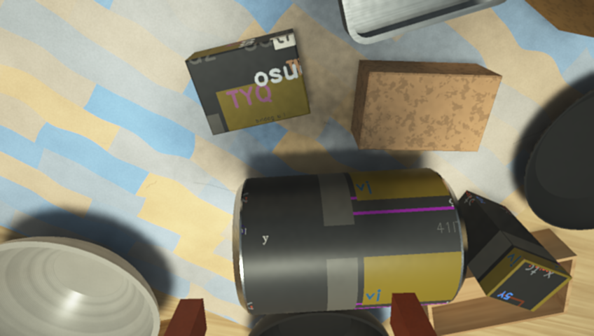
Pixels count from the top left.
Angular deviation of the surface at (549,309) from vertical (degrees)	0
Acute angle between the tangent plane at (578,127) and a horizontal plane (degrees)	0
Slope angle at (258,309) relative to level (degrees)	20
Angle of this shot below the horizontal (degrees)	60
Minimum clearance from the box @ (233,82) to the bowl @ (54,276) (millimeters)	98
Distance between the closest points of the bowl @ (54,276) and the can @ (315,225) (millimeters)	63
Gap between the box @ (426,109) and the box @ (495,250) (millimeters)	44
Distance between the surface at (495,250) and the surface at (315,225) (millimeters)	105
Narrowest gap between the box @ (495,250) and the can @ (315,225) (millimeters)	19
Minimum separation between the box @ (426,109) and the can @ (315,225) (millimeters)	11
